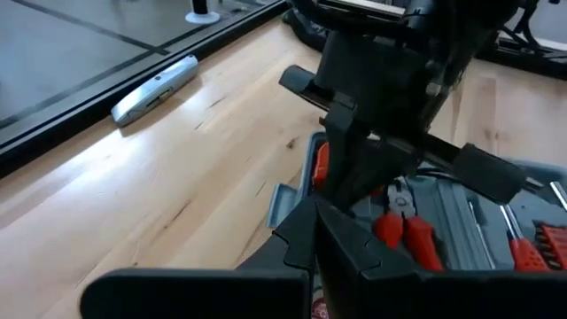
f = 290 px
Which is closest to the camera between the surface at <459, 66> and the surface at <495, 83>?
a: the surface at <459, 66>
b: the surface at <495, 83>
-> a
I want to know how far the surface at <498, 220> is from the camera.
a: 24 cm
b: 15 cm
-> a
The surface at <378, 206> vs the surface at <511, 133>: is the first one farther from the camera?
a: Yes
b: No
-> b
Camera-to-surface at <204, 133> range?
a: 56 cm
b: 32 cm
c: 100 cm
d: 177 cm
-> b
